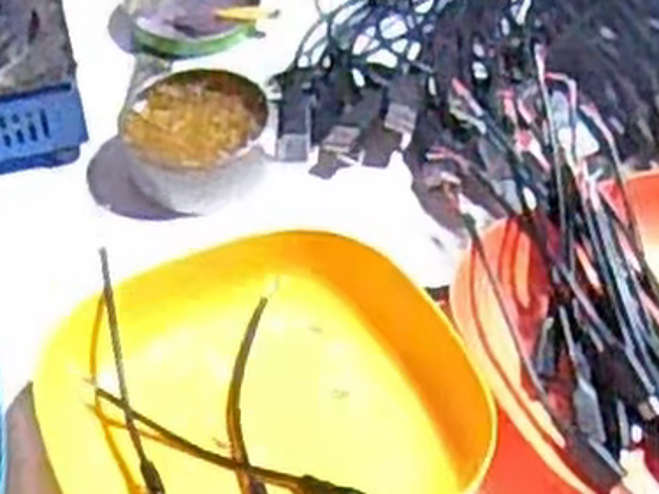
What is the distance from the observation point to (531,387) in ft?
1.48

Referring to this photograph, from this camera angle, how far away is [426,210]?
1.719 ft

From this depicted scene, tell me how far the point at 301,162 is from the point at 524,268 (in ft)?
0.38

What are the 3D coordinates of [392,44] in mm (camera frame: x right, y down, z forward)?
(29, -91, 577)

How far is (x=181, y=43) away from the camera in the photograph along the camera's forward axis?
0.60m

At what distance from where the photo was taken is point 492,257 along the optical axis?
0.48m

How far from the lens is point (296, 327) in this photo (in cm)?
48.1

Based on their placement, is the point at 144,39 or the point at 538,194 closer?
the point at 538,194

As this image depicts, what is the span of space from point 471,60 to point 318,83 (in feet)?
0.22

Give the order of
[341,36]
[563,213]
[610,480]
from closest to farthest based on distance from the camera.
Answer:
[610,480], [563,213], [341,36]

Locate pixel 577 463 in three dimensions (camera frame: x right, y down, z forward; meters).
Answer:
(0.082, 0.071, 0.429)

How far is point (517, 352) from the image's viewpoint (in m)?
0.46

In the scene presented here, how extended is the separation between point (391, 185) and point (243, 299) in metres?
0.09

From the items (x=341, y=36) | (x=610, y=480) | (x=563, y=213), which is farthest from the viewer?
(x=341, y=36)

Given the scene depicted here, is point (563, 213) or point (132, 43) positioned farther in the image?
point (132, 43)

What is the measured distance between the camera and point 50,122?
53.7 centimetres

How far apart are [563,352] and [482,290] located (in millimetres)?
36

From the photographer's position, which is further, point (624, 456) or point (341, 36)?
point (341, 36)

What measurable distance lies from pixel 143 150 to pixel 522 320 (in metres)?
0.18

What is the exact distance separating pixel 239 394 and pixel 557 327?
115mm

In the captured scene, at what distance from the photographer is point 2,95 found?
528 mm

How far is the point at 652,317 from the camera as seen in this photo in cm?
45.5

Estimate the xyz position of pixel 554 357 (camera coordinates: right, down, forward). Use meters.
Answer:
(0.079, 0.039, 0.455)
